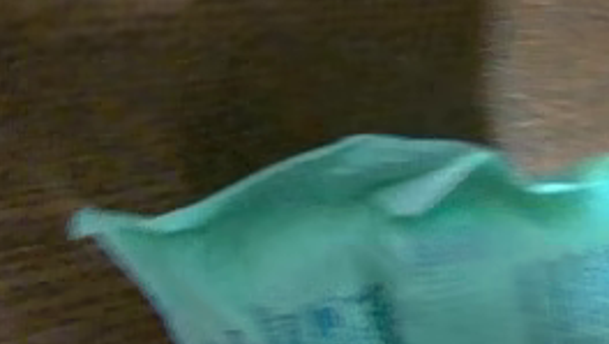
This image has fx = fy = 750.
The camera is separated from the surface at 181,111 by 9.9 cm.
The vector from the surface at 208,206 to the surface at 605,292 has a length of 5.2 cm.
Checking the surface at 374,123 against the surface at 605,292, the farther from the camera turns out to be the surface at 374,123.
